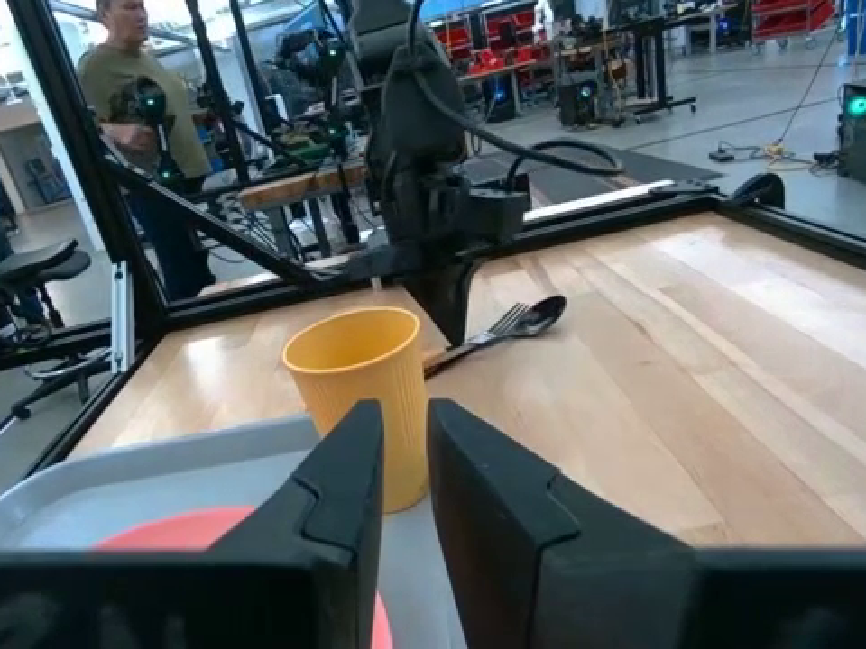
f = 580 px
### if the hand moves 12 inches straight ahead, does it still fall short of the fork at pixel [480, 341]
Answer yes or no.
Yes.

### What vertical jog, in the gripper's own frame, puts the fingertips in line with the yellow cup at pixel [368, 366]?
3.2 inches down.

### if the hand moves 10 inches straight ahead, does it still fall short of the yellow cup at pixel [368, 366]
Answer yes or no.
No.

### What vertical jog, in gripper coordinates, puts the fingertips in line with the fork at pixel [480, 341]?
6.0 inches down.

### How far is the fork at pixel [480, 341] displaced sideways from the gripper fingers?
4.0 inches to the right.

